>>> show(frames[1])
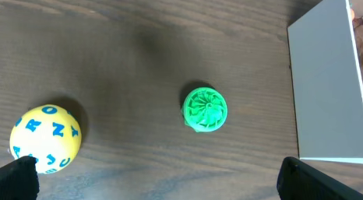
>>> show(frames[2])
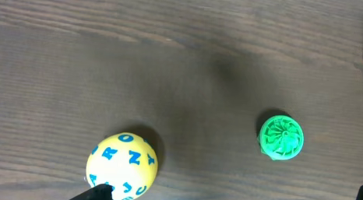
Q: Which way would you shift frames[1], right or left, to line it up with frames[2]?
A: right
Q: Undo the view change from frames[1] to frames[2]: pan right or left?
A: right
